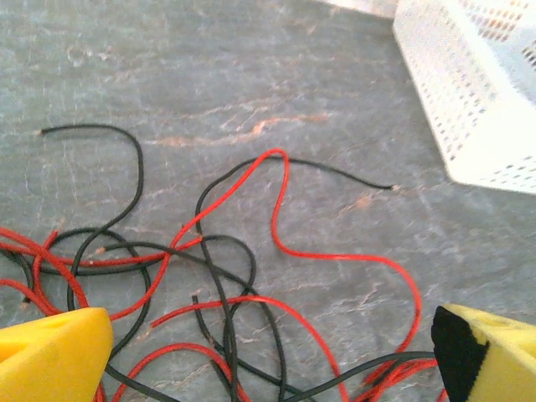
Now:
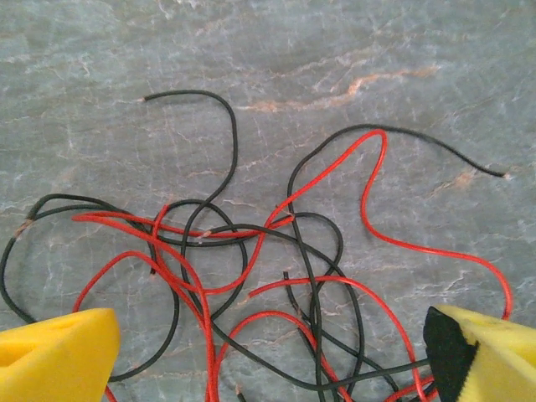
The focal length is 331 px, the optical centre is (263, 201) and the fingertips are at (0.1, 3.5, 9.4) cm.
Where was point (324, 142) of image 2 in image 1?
[231, 170]
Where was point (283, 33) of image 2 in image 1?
[191, 84]
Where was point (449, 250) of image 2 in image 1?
[360, 265]
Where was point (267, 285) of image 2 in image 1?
[173, 311]
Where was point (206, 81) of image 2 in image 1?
[113, 119]
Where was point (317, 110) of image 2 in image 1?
[224, 145]
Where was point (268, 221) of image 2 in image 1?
[173, 242]
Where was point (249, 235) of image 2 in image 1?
[152, 260]
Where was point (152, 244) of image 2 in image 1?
[31, 275]
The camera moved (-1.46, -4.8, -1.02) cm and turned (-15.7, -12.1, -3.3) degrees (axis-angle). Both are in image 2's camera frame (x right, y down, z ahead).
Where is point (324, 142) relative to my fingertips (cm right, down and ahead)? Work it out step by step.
In image 1: (231, 170)
Lens distortion: small
Without the rotation = (231, 170) rotated by (15.7, 12.1, 3.3) degrees = (307, 73)
Parallax in y = 73 - 142 = -69 px
Pixels from centre = 73 - 201 = -128 px
Depth = (focal length × move down - pixels from centre × move ahead) / parallax = (331 × (-4.8) - (-128) × (-1.02)) / (-69) = (-1588.8 - 130.56) / (-69) = -1719.36 / (-69) = 24.9 cm
Right of the camera = (x - centre x) × depth / focal length = (324 - 263) × 24.9 / 331 = 4.6 cm
Down from the camera = (y - centre y) × depth / focal length = (142 - 201) × 24.9 / 331 = -4.4 cm
From the fingertips = (right, down, depth) - fingertips = (4.6, -4.4, 24.9) - (0.1, 3.5, 9.4) = (4.5, -7.9, 15.5) cm
Between the fingers? no
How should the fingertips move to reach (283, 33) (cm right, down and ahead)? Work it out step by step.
In image 1: (191, 84)
Lens distortion: small
Without the rotation = (191, 84) rotated by (15.7, 12.1, 3.3) degrees = (268, -31)
Parallax in y = -31 - 33 = -64 px
Pixels from centre = -31 - 201 = -232 px
Depth = (focal length × move down - pixels from centre × move ahead) / parallax = (331 × (-4.8) - (-232) × (-1.02)) / (-64) = (-1588.8 - 236.64) / (-64) = -1825.44 / (-64) = 28.5 cm
Right of the camera = (x - centre x) × depth / focal length = (283 - 263) × 28.5 / 331 = 1.7 cm
Down from the camera = (y - centre y) × depth / focal length = (33 - 201) × 28.5 / 331 = -14.5 cm
From the fingertips = (right, down, depth) - fingertips = (1.7, -14.5, 28.5) - (0.1, 3.5, 9.4) = (1.6, -18.0, 19.1) cm
Between the fingers? no
